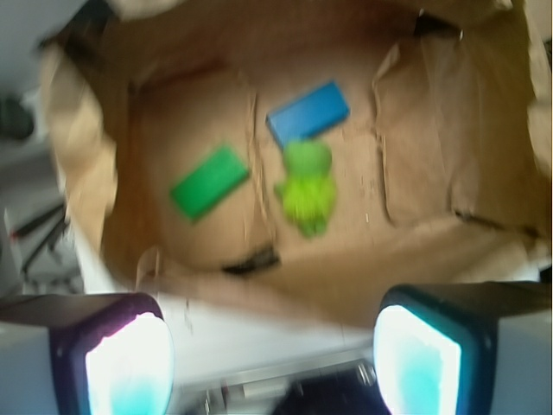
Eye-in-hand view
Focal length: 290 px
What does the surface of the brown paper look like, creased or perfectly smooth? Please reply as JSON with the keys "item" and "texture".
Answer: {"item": "brown paper", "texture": "creased"}
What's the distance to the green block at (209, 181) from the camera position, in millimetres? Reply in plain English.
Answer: Looking through the camera, the green block at (209, 181) is about 236 millimetres away.
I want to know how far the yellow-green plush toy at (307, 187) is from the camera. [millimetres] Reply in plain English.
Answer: The camera sees the yellow-green plush toy at (307, 187) at a depth of 222 millimetres.
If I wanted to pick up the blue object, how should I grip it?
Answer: Pinch it across its long sides.
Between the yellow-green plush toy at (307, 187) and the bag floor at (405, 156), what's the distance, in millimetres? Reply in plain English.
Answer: Measured point to point, the yellow-green plush toy at (307, 187) and the bag floor at (405, 156) are 102 millimetres apart.
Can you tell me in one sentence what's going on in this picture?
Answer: A blurry view from above, past two glowing gripper fingers, shows a blue block, a green block and a lime-green toy-like figure lying in a brown paper bag or box.
